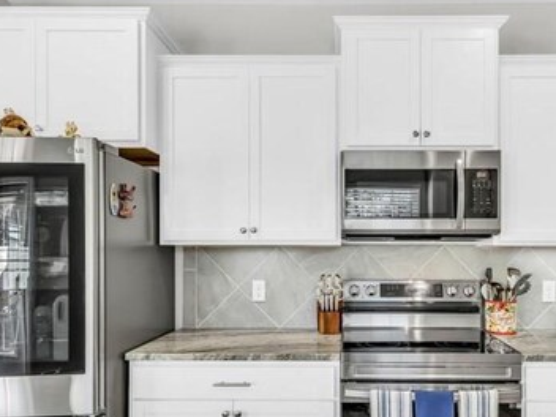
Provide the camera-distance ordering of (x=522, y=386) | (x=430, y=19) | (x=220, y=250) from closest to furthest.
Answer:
1. (x=522, y=386)
2. (x=430, y=19)
3. (x=220, y=250)

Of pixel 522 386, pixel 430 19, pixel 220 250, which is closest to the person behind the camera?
pixel 522 386

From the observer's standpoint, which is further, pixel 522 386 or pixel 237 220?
pixel 237 220

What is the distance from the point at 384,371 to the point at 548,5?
7.59 feet

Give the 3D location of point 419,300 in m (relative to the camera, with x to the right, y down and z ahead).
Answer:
(0.78, 0.51, 2.89)

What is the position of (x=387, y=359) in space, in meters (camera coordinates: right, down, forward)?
(0.47, 0.65, 2.26)

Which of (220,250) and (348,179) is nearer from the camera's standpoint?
(348,179)

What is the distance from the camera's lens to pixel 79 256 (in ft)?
7.30

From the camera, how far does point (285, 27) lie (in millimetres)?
3214

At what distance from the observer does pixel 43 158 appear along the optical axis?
2244mm

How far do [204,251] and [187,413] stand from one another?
100cm

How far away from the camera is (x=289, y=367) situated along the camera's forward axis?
2362 millimetres

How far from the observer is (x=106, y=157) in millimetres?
2334

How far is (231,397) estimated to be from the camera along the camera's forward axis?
238 cm

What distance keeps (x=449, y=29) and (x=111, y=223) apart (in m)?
1.82

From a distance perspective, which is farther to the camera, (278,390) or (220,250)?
(220,250)

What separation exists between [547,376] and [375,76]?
1.62 metres

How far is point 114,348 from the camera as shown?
2333mm

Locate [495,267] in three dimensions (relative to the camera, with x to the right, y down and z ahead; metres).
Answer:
(1.23, 0.34, 2.93)

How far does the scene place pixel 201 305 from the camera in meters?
3.13

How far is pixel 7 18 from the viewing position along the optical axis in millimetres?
2804

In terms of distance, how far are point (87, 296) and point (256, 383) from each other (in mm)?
789

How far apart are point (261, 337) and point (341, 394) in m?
0.62
